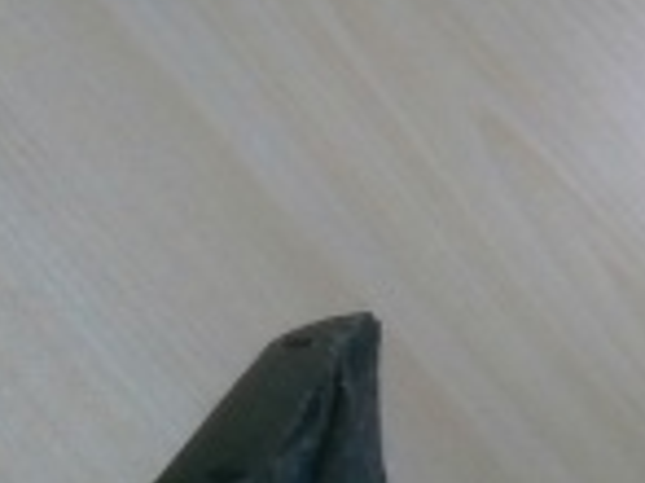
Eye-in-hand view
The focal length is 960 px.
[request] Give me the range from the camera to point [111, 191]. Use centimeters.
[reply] Close to 20.8 cm.
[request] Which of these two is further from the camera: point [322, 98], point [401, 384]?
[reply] That would be point [322, 98].
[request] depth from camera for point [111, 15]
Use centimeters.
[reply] Maybe 23.2 cm.
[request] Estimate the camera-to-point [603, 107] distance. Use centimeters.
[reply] I'd estimate 26.8 cm.
